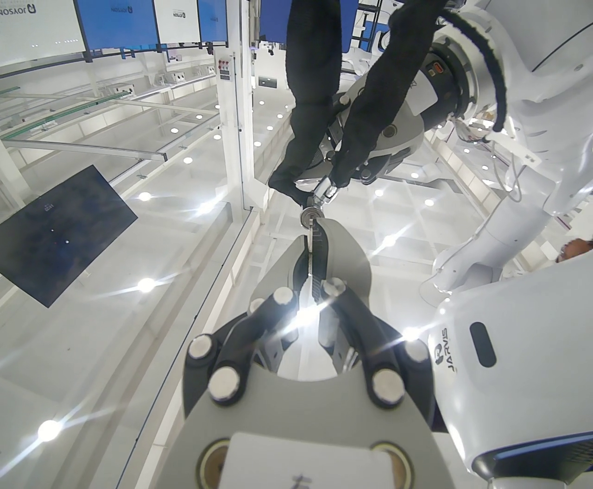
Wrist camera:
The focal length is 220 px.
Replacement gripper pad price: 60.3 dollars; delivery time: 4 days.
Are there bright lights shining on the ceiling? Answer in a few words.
Yes, there are several
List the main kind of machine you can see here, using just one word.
Robots
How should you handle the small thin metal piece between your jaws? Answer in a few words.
Grip firmly and keep it straight
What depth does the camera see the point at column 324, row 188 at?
178 mm
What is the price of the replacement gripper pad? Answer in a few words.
60.3 dollars
